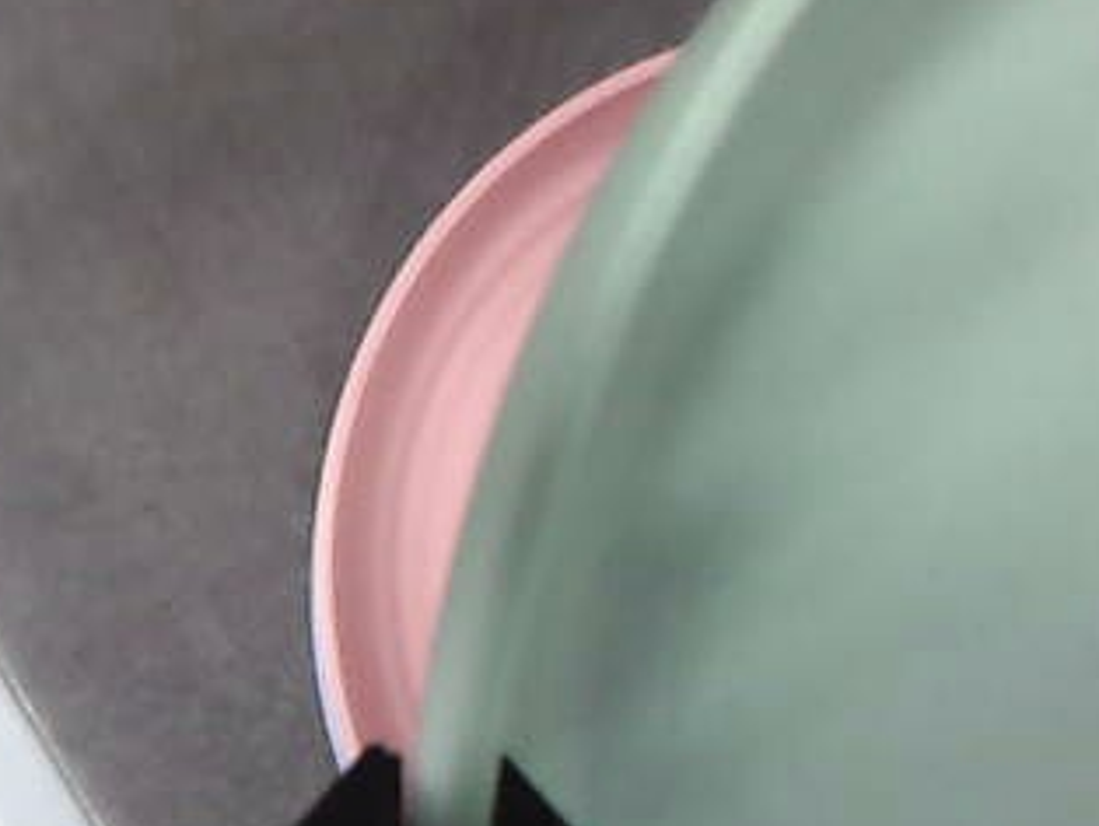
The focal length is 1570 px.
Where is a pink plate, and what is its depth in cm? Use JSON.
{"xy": [439, 355], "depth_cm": 28.8}
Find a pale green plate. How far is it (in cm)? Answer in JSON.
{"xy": [981, 582], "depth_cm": 14.1}
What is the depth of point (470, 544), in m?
0.100
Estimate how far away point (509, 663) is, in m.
0.103
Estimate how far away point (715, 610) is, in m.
0.126
